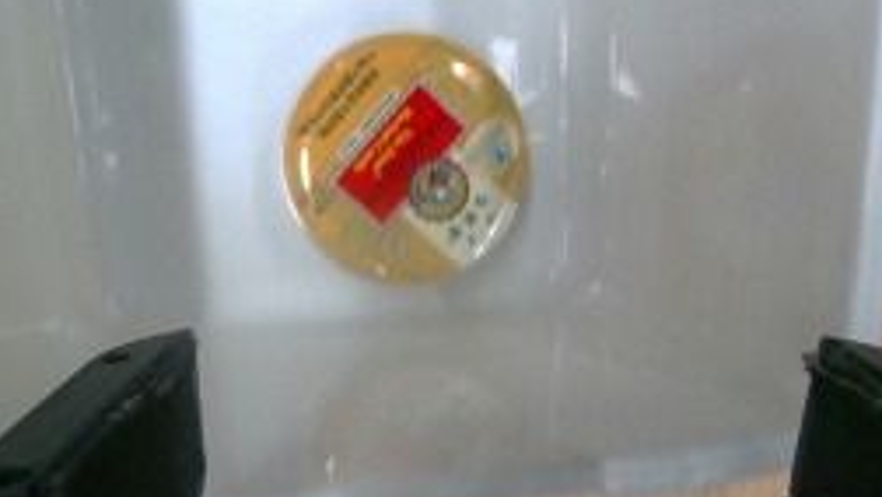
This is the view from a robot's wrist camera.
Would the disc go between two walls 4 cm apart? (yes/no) no
